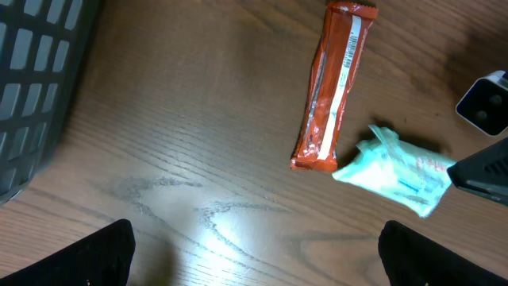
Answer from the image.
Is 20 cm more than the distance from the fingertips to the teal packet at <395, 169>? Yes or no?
no
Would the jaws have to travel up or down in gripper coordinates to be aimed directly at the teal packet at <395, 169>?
down
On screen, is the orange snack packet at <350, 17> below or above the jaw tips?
above
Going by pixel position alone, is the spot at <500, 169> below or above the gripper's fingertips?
above
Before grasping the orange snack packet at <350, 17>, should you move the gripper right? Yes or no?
yes
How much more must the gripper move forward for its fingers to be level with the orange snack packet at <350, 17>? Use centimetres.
21.1
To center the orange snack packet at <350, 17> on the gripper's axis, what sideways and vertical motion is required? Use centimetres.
right 9.4, up 7.3
